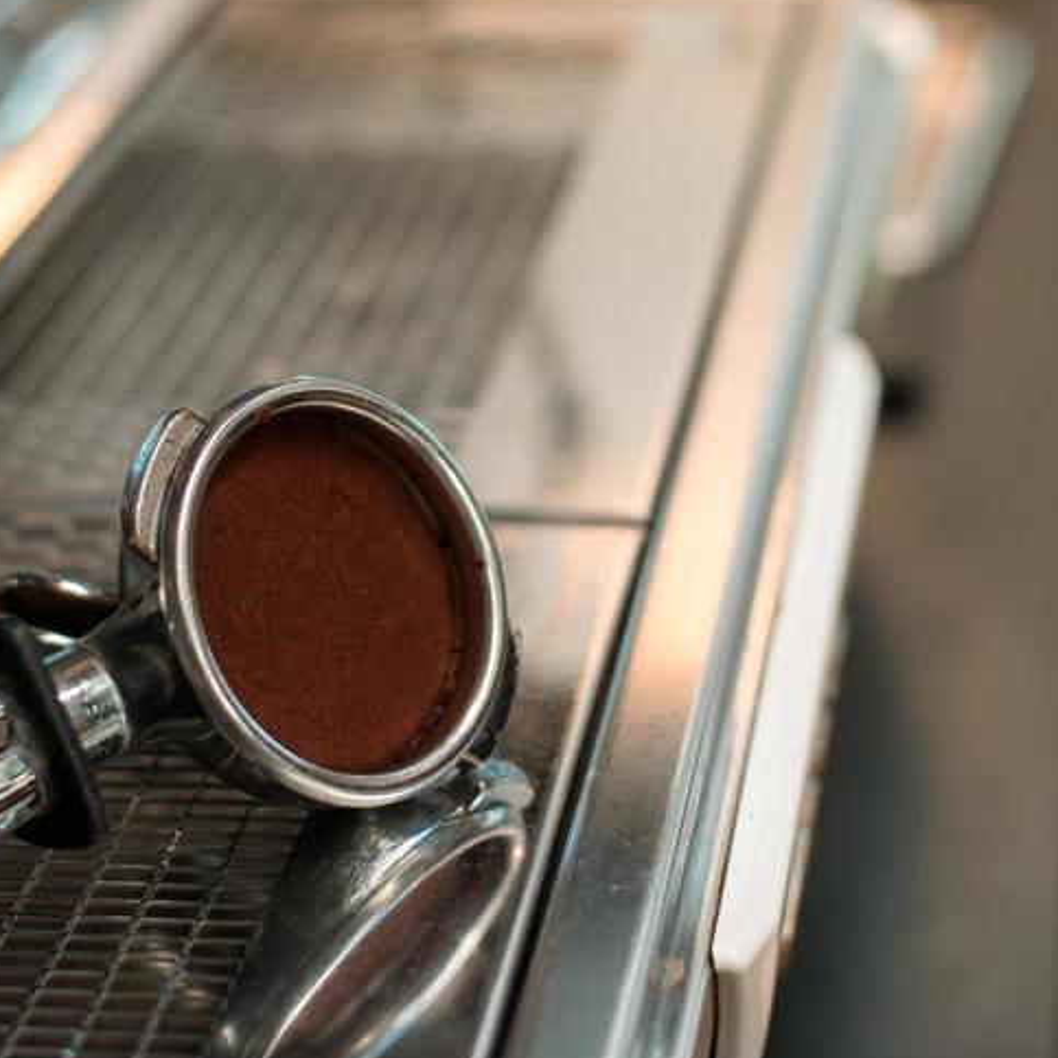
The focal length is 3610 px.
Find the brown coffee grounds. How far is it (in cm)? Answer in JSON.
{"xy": [331, 596], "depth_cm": 56.2}
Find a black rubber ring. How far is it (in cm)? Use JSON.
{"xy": [36, 726], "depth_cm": 52.5}
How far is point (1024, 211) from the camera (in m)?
0.920
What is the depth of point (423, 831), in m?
0.551
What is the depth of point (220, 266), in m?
0.729
